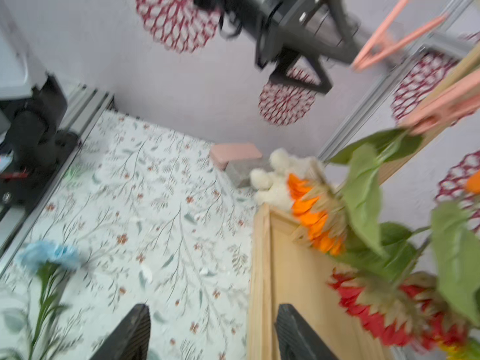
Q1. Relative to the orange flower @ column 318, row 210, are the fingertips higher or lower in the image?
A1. The fingertips are lower in the image.

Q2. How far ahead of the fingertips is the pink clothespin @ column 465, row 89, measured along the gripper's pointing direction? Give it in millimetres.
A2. Something like 126 millimetres.

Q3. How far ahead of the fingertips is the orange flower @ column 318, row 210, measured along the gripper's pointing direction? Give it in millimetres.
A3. Something like 114 millimetres.

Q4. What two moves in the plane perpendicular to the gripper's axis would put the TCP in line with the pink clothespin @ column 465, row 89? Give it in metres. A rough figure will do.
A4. The gripper should go 0.20 metres right and 0.08 metres up.

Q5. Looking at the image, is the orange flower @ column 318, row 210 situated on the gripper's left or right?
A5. My answer: right.

